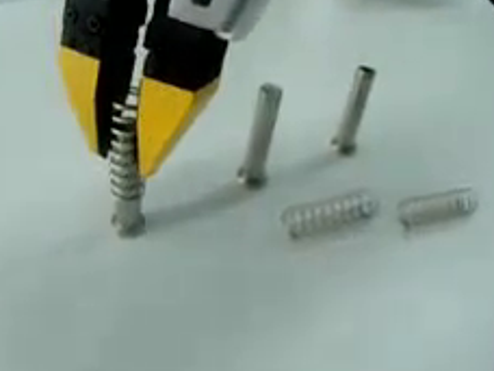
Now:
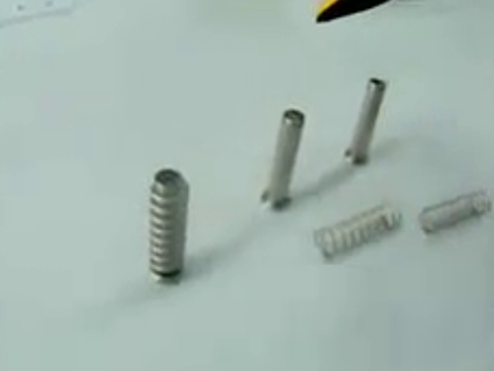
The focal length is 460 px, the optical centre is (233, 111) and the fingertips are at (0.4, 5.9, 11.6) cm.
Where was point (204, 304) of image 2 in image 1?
[179, 279]
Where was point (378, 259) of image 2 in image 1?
[348, 244]
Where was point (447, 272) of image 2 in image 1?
[427, 265]
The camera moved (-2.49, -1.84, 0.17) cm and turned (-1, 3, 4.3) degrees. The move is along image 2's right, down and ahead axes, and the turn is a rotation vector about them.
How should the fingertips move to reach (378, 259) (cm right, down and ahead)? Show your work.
In image 1: (348, 244)
Lens distortion: too large to triangulate
Depth: about 22.6 cm
Right of the camera: about 7.7 cm
Down from the camera: about 7.9 cm
Offset = (right, down, depth) - fingertips = (7.7, 7.9, 22.6) - (0.4, 5.9, 11.6) = (7.3, 2.0, 11.0) cm
Is that point where the fingertips would close? no
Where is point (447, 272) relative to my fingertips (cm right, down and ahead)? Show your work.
In image 1: (427, 265)
Lens distortion: too large to triangulate
Depth: about 22.0 cm
Right of the camera: about 11.7 cm
Down from the camera: about 8.8 cm
Offset = (right, down, depth) - fingertips = (11.7, 8.8, 22.0) - (0.4, 5.9, 11.6) = (11.3, 2.9, 10.4) cm
Is that point where the fingertips would close? no
